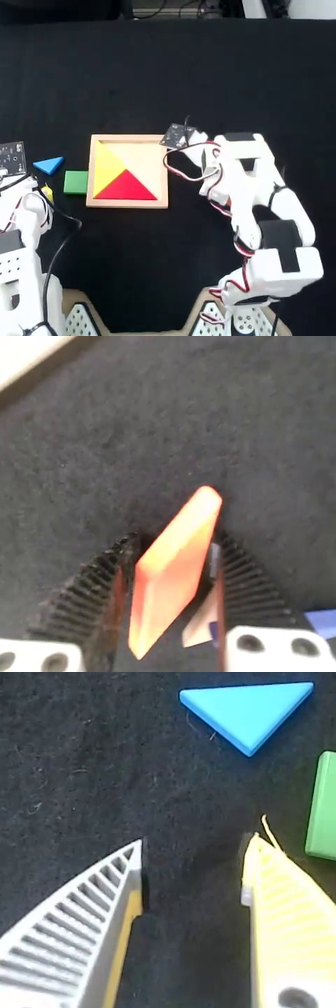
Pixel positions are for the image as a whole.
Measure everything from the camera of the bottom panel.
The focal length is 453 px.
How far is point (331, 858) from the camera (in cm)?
14.8
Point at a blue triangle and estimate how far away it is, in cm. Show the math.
Pixel: (247, 711)
Opposite edges: (245, 685), (250, 755)
Span in the image = sqrt((250 - 245)^2 + (755 - 685)^2) = 70 px
Real span ≈ 2.6 cm
Depth = focal length * real span / span in the image = 453 * 2.6 / 70 = 16.8 cm
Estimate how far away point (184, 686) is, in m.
0.174
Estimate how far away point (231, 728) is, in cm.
16.1
